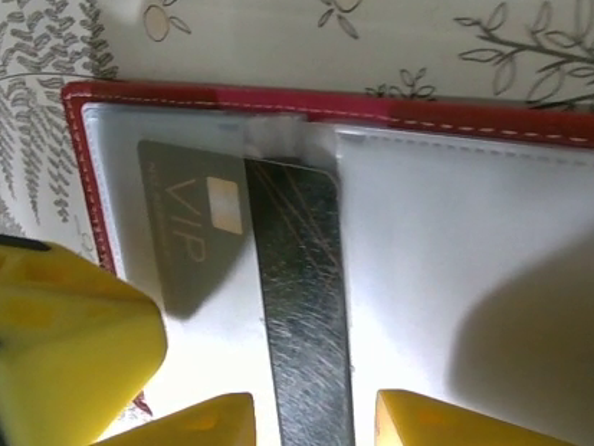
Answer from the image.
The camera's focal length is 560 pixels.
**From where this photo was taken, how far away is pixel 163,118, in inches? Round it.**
About 5 inches from the camera.

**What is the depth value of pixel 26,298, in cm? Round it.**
Close to 12 centimeters.

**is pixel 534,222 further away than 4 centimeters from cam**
yes

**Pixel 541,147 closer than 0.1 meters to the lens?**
yes

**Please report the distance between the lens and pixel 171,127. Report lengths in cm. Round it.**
12 centimeters.

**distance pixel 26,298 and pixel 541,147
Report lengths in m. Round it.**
Roughly 0.10 meters in a straight line.

